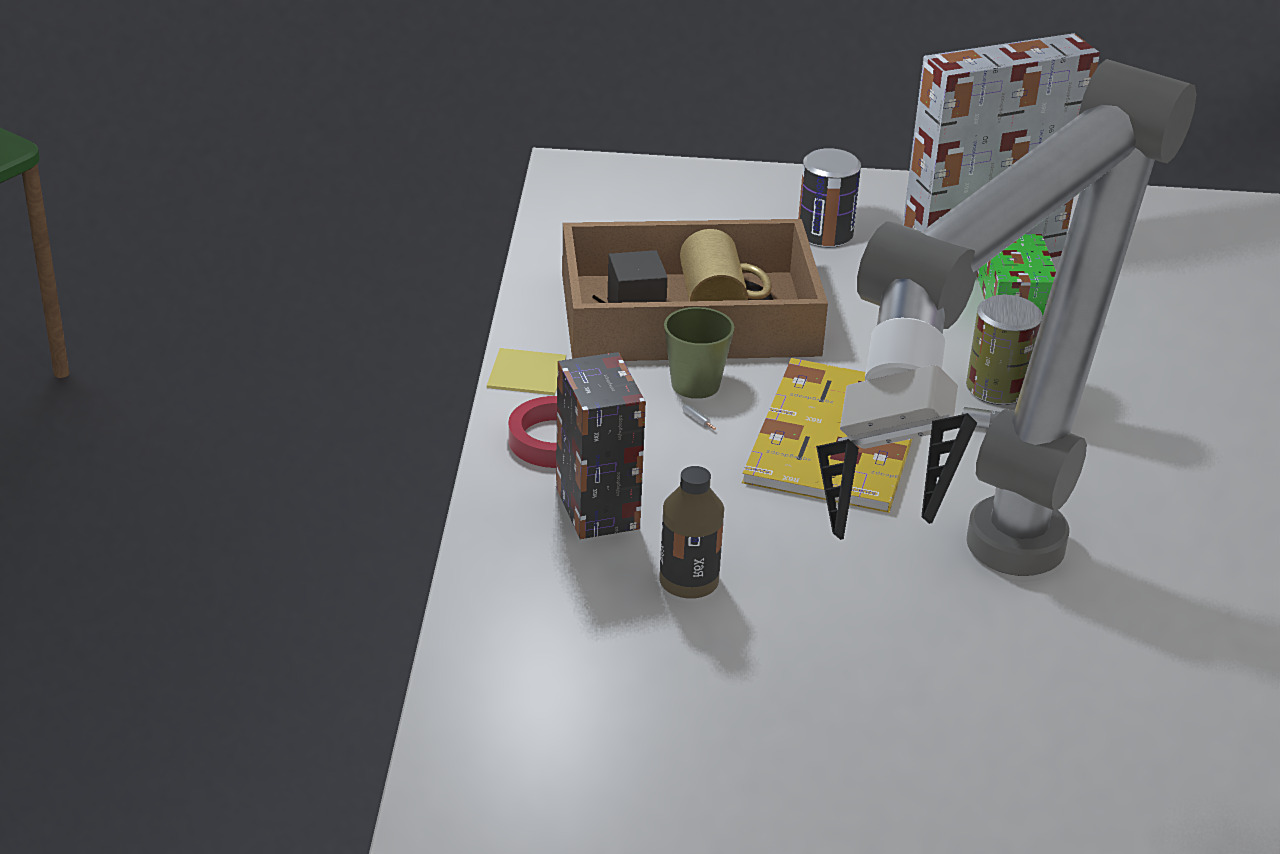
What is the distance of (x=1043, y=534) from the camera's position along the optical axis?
211.6 centimetres

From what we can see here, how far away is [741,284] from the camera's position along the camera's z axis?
2446mm

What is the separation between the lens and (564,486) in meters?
2.17

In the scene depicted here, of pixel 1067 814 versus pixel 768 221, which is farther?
pixel 768 221

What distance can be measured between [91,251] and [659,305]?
2.06 m

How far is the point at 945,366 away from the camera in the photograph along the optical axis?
7.978 feet

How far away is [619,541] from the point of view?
2.14 metres

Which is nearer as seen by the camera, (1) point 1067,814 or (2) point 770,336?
(1) point 1067,814

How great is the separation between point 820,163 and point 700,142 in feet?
6.50

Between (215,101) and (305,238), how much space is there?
665mm

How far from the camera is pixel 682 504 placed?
2016mm

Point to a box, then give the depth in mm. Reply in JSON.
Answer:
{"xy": [636, 277], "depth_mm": 2432}

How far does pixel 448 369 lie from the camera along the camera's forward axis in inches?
149.15

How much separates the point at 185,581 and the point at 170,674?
0.22 metres

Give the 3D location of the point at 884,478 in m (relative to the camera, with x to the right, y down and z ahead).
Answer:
(0.266, 0.056, 2.221)

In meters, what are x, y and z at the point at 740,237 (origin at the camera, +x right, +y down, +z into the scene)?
(0.126, -0.237, 2.554)

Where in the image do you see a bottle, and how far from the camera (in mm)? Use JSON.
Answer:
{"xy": [691, 536], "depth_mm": 2021}

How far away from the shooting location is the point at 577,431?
2.08 metres

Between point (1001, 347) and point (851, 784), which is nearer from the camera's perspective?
point (851, 784)
